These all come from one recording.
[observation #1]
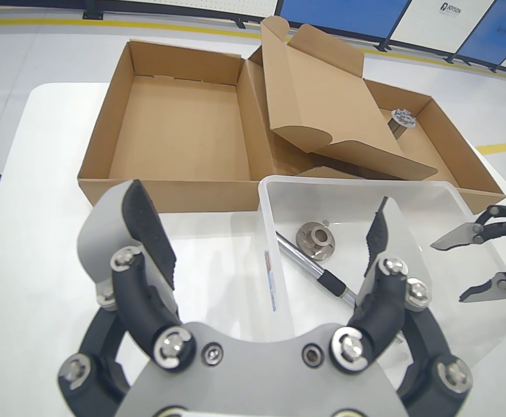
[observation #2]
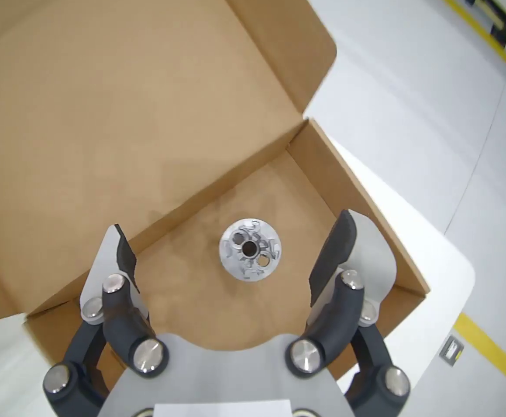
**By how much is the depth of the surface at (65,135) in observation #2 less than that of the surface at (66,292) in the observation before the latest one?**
4.6 in

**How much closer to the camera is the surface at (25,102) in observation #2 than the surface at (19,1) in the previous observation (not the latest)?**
46.0 in

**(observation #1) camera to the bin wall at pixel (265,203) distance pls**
About 10.0 in

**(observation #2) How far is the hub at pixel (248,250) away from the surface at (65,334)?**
About 7.5 in

